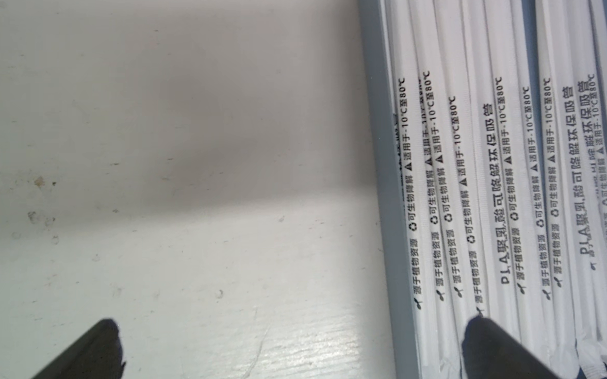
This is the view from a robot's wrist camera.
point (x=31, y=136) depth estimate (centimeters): 16
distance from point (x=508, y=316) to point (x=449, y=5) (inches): 7
